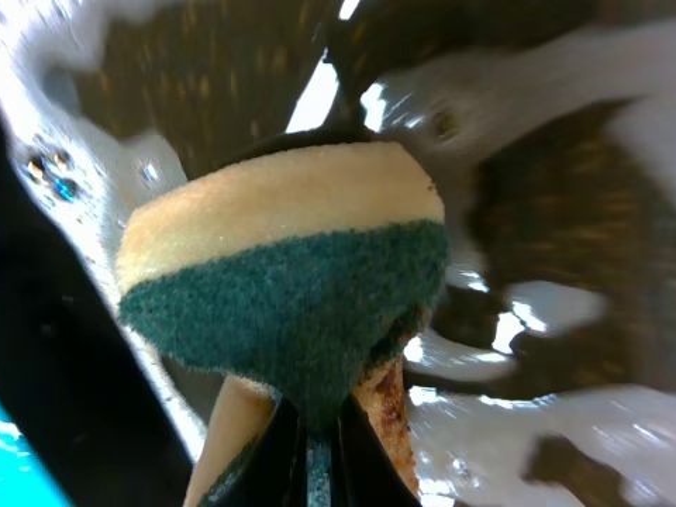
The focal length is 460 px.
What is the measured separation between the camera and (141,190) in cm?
10.5

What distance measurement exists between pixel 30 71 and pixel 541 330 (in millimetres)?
130

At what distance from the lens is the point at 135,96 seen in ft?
0.316

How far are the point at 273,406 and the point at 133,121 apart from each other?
0.224ft

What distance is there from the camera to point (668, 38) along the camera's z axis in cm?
8.3

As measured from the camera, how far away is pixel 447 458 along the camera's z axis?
0.426 feet

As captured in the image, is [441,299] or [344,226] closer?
[344,226]

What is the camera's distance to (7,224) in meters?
0.107

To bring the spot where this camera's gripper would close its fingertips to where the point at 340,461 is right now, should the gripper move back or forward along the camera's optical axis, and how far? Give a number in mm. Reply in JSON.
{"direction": "back", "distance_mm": 26}

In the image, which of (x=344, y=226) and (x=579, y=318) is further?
(x=579, y=318)

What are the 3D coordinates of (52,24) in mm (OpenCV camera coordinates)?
(-59, -48, 91)

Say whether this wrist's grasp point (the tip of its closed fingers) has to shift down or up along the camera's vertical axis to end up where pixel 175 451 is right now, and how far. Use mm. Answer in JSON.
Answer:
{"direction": "down", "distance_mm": 28}

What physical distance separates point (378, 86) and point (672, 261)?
0.072m

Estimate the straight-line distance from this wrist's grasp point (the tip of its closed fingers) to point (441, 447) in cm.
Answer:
5.1

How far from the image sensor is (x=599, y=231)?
0.098 metres

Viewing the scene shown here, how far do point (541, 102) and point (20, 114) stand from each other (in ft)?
0.366

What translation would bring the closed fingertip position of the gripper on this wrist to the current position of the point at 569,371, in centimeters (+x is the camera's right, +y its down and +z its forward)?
(6.1, -0.6, 1.8)

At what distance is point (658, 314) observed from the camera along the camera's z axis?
0.105 meters

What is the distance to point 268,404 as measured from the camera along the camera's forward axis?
0.299 feet

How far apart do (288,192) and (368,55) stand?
0.102 feet

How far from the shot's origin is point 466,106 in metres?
0.091

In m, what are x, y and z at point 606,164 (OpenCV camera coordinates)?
(0.053, -0.018, 0.092)

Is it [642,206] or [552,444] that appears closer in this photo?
[642,206]

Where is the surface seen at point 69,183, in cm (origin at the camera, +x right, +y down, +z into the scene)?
(-6.4, -1.7, 10.6)

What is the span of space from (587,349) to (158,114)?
0.368 feet
